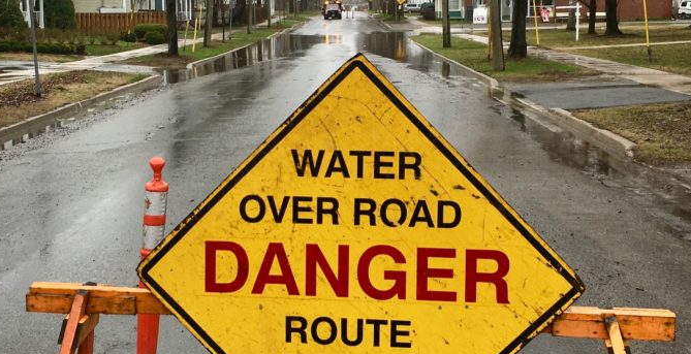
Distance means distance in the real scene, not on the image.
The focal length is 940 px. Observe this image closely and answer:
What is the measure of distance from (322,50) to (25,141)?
26407 mm

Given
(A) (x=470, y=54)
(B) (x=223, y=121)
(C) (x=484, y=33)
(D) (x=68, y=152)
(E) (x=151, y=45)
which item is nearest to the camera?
(D) (x=68, y=152)

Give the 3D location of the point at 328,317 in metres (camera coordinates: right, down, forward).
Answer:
(-0.06, 0.50, 3.40)

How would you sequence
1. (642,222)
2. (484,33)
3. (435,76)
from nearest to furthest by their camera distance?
(642,222)
(435,76)
(484,33)

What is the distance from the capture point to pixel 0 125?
14.8 m

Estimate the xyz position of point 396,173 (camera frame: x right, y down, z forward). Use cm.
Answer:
(18, -1, 335)

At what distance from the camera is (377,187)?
336 centimetres

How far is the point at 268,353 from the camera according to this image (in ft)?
11.2

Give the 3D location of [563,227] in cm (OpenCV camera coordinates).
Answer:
(190, 44, 828)

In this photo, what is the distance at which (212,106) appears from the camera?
18011mm

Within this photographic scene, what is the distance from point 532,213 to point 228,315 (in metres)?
5.81

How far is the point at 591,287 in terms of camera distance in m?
6.50

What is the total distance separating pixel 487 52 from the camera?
31833 millimetres

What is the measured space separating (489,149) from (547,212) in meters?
3.78

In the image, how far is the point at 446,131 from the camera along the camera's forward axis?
14104 mm

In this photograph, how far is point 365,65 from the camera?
335 centimetres

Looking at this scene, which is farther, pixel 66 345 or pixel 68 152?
pixel 68 152

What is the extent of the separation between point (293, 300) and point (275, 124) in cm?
1185

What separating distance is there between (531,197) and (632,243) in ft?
6.08

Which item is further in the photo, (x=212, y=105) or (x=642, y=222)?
(x=212, y=105)

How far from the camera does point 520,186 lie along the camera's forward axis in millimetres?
10142

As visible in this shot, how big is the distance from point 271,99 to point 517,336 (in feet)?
52.7
